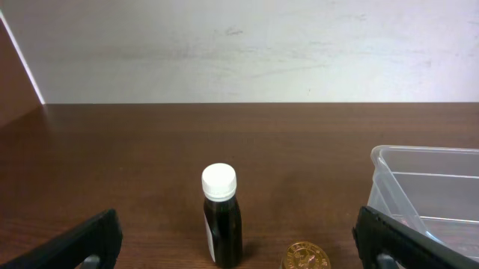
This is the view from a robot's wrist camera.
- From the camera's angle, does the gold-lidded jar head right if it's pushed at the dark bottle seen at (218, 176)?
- No.
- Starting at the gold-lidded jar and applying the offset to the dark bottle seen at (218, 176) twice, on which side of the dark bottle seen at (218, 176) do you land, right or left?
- Left.
